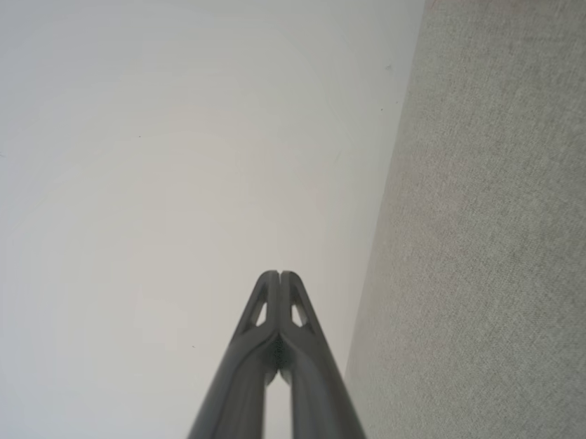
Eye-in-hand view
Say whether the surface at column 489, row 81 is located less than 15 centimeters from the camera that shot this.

Nope.

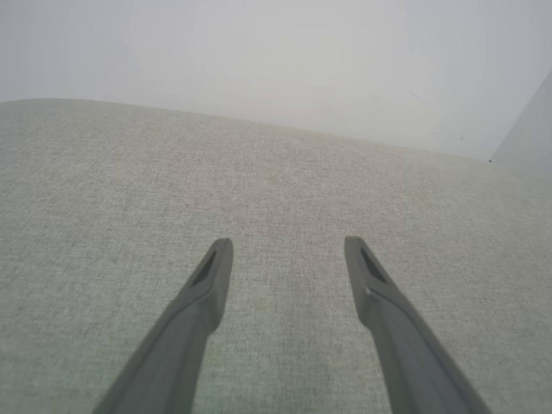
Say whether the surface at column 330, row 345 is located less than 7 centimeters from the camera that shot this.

Nope.

